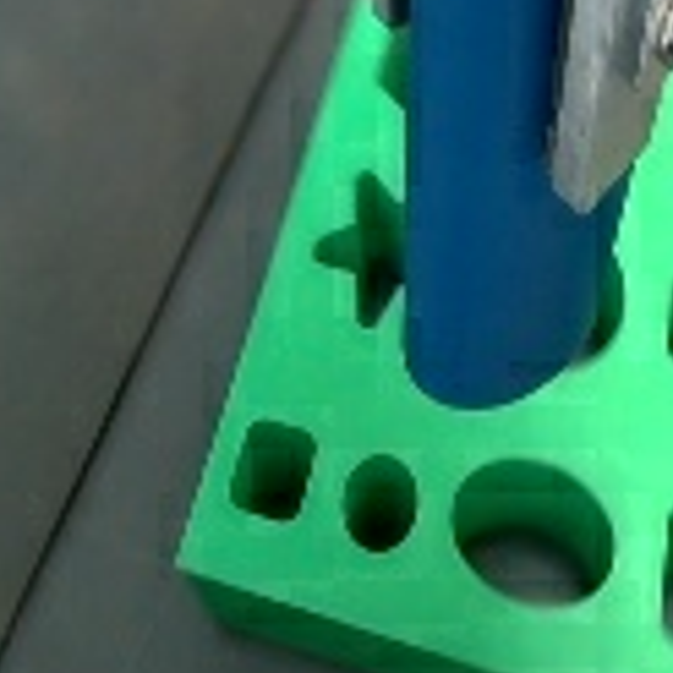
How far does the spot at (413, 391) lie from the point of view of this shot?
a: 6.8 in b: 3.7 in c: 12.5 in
c: 12.5 in
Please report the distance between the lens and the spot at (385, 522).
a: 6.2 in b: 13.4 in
b: 13.4 in
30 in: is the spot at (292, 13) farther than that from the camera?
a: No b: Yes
a: No
